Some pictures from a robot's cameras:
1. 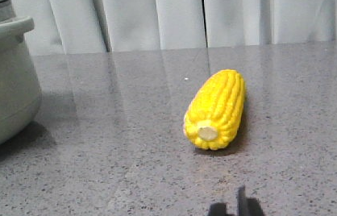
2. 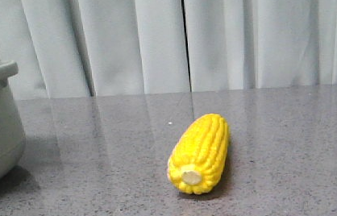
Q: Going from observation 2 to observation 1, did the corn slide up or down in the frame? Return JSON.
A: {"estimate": "up"}
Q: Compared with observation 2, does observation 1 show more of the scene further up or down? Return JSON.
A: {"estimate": "down"}
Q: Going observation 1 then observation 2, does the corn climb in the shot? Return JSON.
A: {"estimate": "no"}
